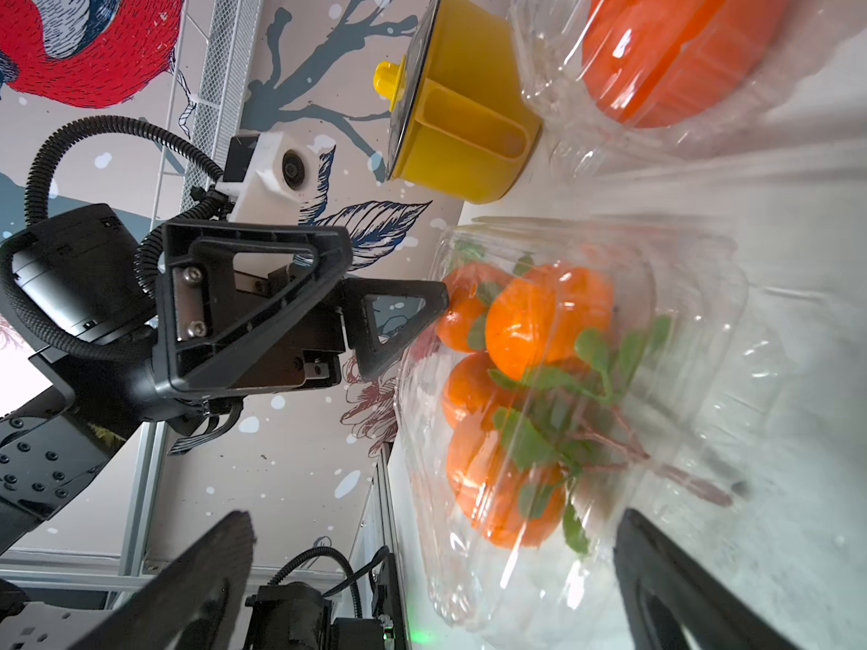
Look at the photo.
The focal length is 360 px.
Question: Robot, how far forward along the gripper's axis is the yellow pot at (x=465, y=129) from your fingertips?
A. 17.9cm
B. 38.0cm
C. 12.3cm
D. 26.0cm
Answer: D

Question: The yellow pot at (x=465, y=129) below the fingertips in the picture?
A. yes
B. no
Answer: B

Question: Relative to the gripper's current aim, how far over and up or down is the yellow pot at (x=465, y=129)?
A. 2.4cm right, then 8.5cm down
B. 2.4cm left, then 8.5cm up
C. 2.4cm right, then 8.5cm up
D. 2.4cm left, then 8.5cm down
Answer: C

